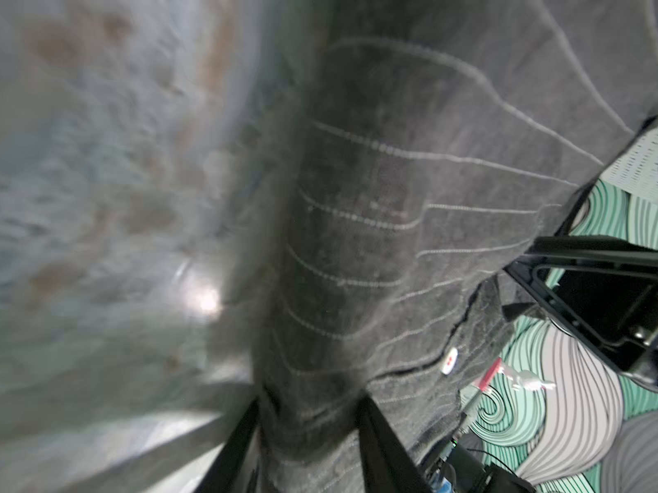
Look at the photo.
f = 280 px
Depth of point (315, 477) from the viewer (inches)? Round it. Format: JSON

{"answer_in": 4}

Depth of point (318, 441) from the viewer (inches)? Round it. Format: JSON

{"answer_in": 3}

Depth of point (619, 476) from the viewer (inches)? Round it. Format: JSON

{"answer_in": 25}

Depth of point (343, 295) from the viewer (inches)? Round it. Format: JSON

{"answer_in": 3}

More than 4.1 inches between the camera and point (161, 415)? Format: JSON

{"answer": false}

